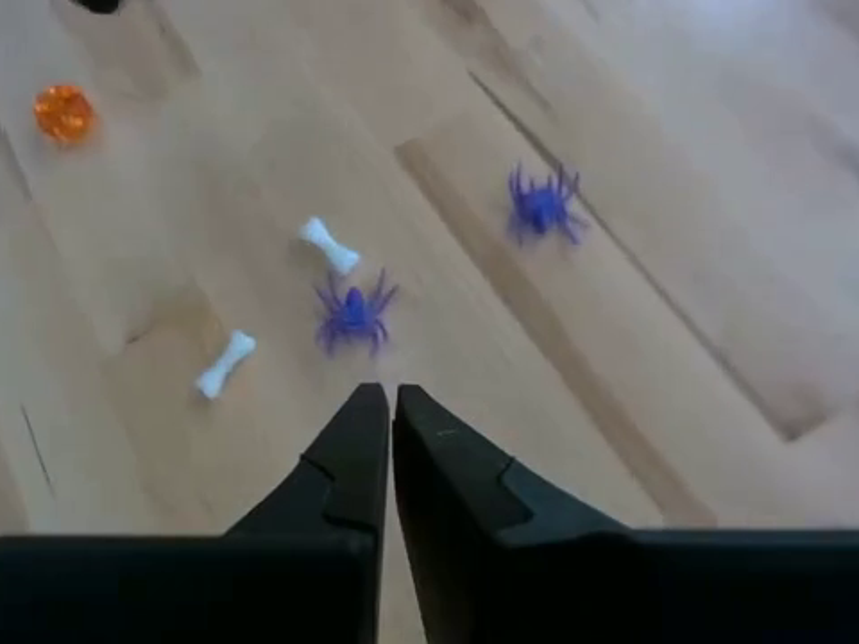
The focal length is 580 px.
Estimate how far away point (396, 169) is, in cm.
21.7
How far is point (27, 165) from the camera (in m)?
0.242
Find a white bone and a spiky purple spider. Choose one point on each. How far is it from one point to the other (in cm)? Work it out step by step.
White bone: pixel (242, 346), depth ≈ 20.1 cm
Spiky purple spider: pixel (353, 322), depth ≈ 20.1 cm
Offset across the image ≈ 3.9 cm
Depth offset = 20.1 − 20.1 = 0.0 cm
Total distance = √(offset across the image² + depth offset²) = √(3.9² + 0.0²) = 3.9 cm
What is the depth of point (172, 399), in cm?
20.1
